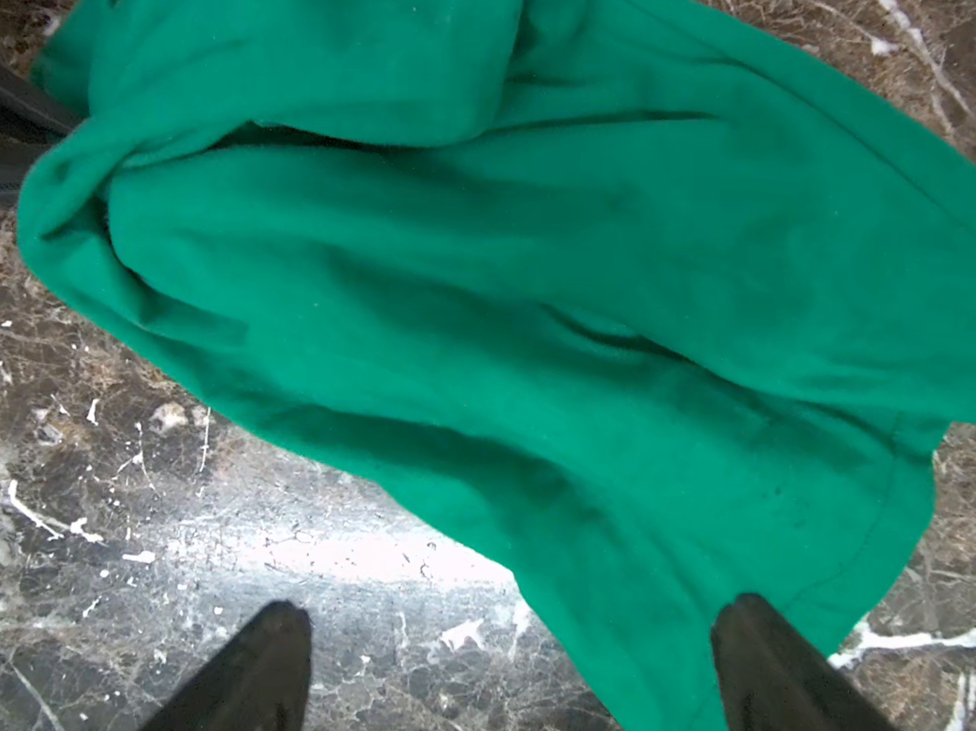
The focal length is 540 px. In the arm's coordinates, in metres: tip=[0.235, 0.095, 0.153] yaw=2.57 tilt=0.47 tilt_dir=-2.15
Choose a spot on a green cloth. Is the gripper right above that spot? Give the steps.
Green cloth: at (592, 227)
Spot straight below the gripper: (514, 449)
Error right in the image ≈ 0.031 m
Error up in the image ≈ 0.088 m
Image right, in the arm's axes = (cos(yaw), sin(yaw)) = (cos(2.57), sin(2.57)) = (-0.841, 0.541)
Image up, in the arm's axes = (-sin(yaw), cos(yaw)) = (-0.541, -0.841)
Move = error right × image right + error up × image up = 0.031 × (-0.841, 0.541) + 0.088 × (-0.541, -0.841) = (-0.074, -0.057) m
Target = tip + move = (0.235, 0.095) + (-0.074, -0.057) = (0.161, 0.038) m
Distance to move = √((-0.074)² + (-0.057)²) = 0.093 m
Lined up (within 0.02 m)? 0.093 ≥ 0.02, so no
